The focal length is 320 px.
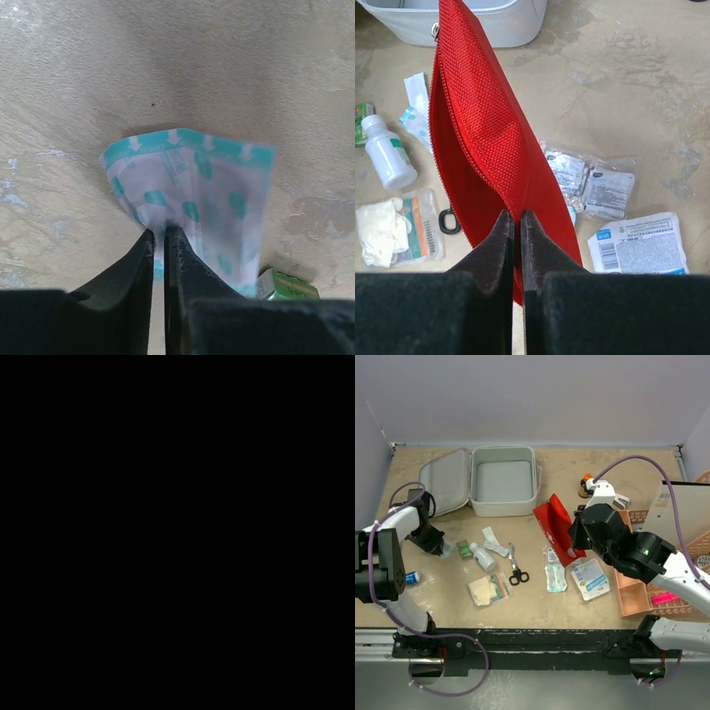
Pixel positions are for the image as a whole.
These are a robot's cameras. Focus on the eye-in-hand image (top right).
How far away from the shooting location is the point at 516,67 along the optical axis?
41.8 cm

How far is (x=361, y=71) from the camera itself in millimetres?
473

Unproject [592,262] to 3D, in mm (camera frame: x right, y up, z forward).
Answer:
(69, -98, 370)

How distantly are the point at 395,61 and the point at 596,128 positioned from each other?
306mm

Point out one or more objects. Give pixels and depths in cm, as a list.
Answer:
- red pouch (479,126): 13.0 cm

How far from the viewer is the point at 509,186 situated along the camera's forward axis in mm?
129

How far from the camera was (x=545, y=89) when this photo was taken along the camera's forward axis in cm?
40.7

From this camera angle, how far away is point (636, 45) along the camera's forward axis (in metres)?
0.387

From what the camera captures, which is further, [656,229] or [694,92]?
[694,92]

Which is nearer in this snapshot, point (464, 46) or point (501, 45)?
point (464, 46)

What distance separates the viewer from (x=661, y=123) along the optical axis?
14.64 inches

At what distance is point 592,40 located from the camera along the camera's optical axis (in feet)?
1.311

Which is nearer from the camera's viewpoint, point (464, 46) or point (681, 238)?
point (464, 46)

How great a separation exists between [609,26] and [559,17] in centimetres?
6.5

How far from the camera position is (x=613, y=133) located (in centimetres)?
38.3

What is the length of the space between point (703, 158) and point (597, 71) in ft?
0.520

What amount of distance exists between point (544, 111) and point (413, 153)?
7.50 inches

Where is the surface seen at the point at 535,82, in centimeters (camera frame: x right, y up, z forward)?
(0.4, 12.1, 41.0)
